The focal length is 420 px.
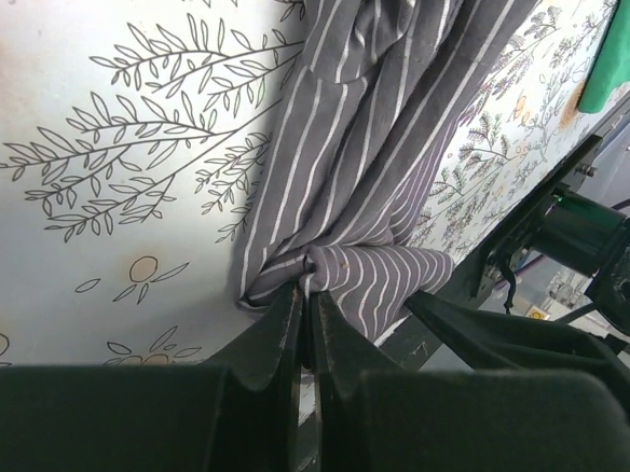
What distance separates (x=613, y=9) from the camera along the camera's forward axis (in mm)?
269

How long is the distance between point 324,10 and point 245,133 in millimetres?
37

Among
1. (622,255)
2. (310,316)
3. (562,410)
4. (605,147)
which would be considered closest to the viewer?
(562,410)

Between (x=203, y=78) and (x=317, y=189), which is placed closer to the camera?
(x=203, y=78)

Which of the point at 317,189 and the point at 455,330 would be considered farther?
the point at 455,330

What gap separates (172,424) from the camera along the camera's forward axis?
0.03m

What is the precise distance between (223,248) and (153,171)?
38 millimetres

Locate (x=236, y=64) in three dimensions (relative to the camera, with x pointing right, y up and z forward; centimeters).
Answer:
(-1.9, 4.2, 10.3)

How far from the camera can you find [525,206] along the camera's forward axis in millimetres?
363

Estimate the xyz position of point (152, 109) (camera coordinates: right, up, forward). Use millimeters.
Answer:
(-37, 28, 95)

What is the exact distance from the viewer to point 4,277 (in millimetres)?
90

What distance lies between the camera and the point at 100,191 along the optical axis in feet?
0.31

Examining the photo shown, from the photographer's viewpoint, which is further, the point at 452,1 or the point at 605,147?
the point at 605,147

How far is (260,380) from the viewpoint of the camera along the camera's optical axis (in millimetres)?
66

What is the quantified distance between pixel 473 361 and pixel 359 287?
0.05 meters

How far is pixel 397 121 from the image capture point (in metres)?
0.13

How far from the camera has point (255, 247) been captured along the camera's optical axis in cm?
13.5

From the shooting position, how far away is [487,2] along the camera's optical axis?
0.11 m

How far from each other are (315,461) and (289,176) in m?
0.26

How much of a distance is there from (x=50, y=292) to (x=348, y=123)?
8.8cm

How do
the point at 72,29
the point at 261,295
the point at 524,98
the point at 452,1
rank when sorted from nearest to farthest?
the point at 72,29
the point at 452,1
the point at 261,295
the point at 524,98

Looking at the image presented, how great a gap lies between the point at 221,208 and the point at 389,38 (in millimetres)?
64

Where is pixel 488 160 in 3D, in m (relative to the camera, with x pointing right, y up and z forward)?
(0.102, 0.045, 0.251)
